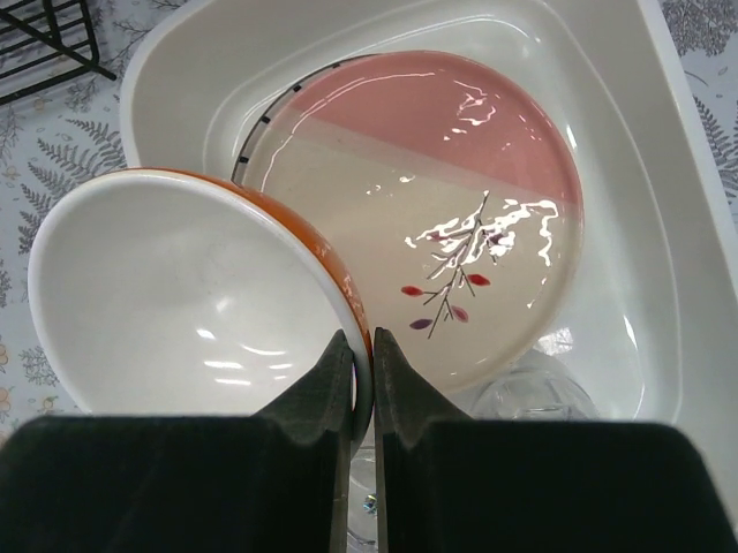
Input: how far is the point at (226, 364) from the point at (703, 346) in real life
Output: about 24.6 cm
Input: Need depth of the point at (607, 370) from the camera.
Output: about 28.7 cm
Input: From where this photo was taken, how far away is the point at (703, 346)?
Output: about 24.3 cm
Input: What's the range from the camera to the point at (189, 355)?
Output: about 17.6 cm
